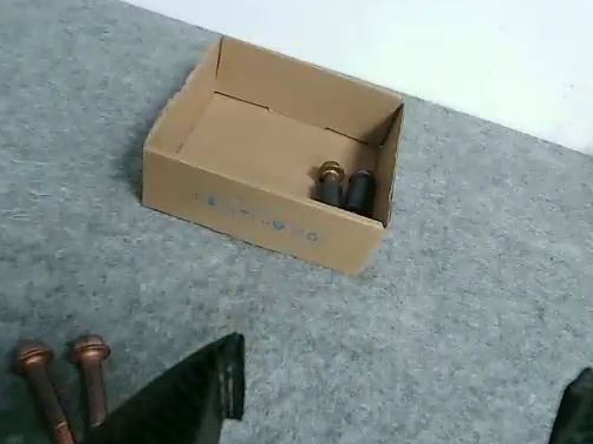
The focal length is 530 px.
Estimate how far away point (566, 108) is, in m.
0.489
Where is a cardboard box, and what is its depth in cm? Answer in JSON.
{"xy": [238, 143], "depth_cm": 38.6}
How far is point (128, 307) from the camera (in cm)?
28.8
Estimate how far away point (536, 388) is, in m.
0.315
